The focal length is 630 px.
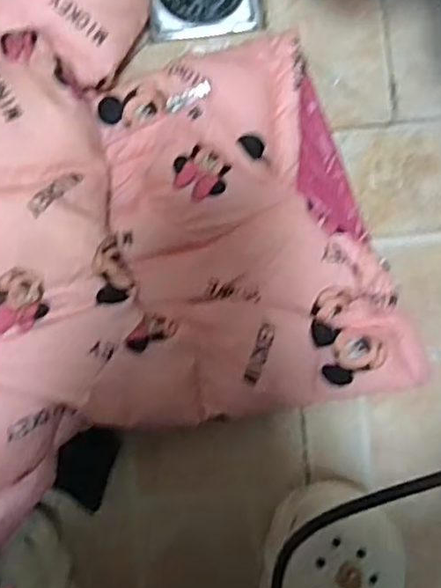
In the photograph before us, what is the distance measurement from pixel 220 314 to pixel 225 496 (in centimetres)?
18.8

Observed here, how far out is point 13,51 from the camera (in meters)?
0.443

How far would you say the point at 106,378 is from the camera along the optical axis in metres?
0.448

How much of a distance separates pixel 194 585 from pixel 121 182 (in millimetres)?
351

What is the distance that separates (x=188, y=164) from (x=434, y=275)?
23.6 cm

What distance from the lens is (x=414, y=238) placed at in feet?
1.798

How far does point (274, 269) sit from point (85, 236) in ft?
0.499

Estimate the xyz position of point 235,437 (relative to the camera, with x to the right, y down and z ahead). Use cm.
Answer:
(1.2, 11.8, 56.1)

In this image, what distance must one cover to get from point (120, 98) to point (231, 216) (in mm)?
128

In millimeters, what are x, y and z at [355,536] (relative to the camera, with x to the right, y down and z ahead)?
(101, 178, 505)

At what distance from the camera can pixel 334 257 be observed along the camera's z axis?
500 millimetres

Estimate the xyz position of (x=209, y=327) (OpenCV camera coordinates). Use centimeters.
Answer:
(-0.9, 2.2, 46.6)

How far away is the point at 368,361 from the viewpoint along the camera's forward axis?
493 mm

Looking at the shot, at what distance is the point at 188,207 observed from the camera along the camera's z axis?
484 millimetres

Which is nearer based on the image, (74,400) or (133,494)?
(74,400)

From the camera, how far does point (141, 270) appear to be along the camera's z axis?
51.5cm

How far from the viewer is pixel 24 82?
432mm

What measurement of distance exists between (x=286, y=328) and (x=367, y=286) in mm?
81

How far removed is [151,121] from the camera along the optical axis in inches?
19.19
